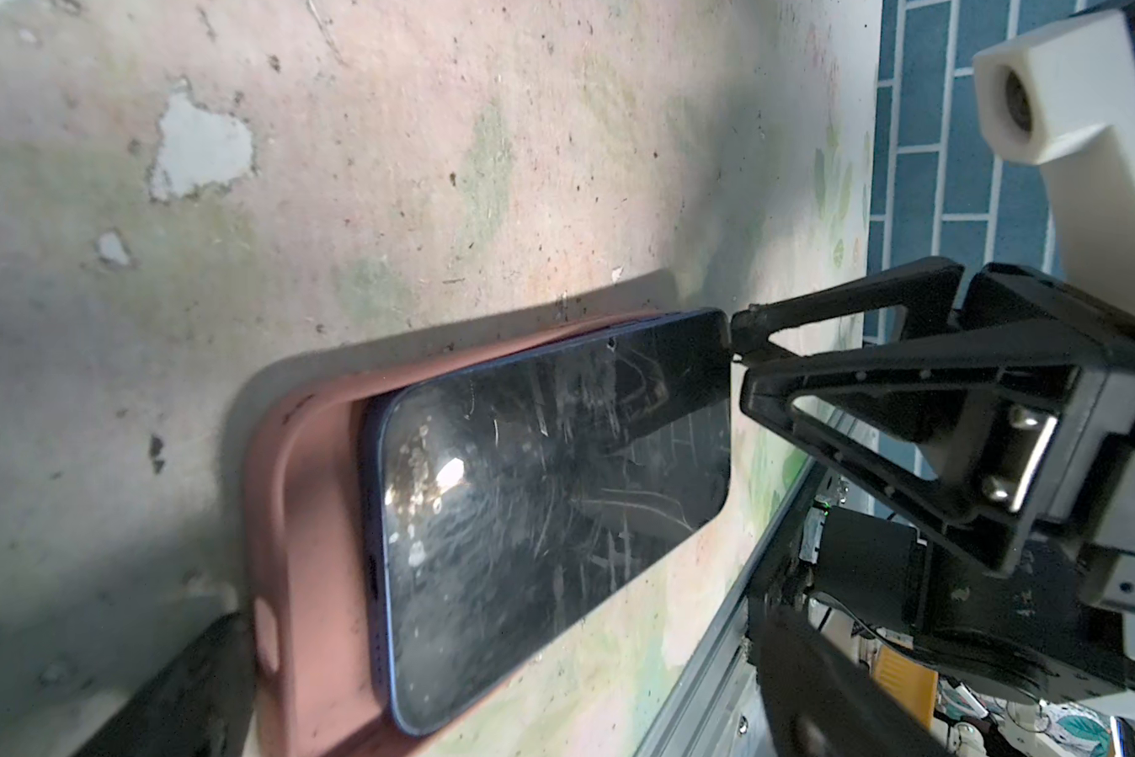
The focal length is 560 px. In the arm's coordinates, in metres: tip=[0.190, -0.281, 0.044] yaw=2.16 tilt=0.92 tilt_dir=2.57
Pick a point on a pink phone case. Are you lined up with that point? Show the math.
Pink phone case: pixel (310, 500)
Going straight down, the gripper lands at: (402, 581)
Offset right in the picture ≈ -0.014 m
Offset up in the picture ≈ 0.018 m
Picture right, in the arm's axes = (cos(yaw), sin(yaw)) = (cos(2.16), sin(2.16)) = (-0.556, 0.831)
Picture up, in the arm's axes = (-sin(yaw), cos(yaw)) = (-0.831, -0.556)
Move = offset right · picture right + offset up · picture up = -0.014 · (-0.556, 0.831) + 0.018 · (-0.831, -0.556) = (-0.007, -0.022) m
Target = tip + move = (0.190, -0.281) + (-0.007, -0.022) = (0.183, -0.303) m
Length of the move = √((-0.007)² + (-0.022)²) = 0.023 m
Lined up (within 0.02 m)? 0.023 ≥ 0.02, so no
